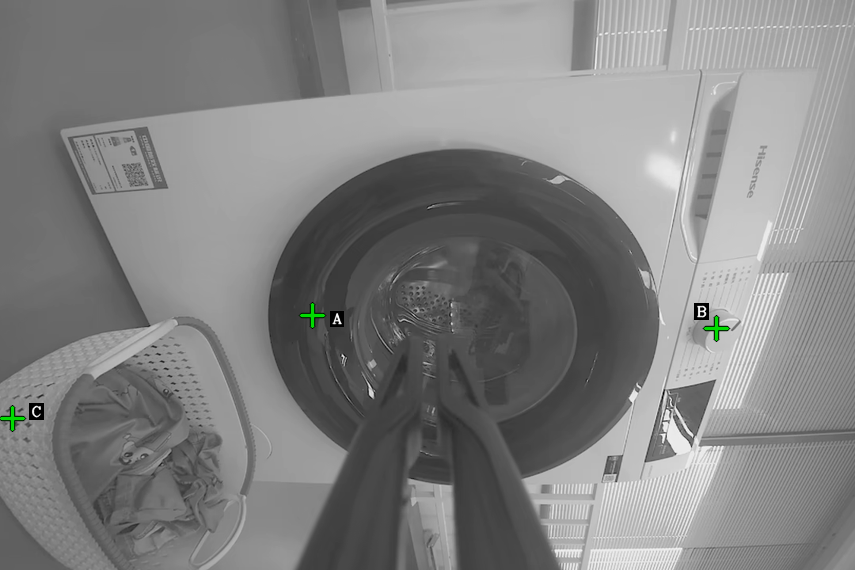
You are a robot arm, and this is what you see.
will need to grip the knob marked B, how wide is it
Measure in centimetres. About 4.9 centimetres
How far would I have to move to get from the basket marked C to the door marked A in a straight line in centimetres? About 27.5 centimetres
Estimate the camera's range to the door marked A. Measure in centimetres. About 46.6 centimetres
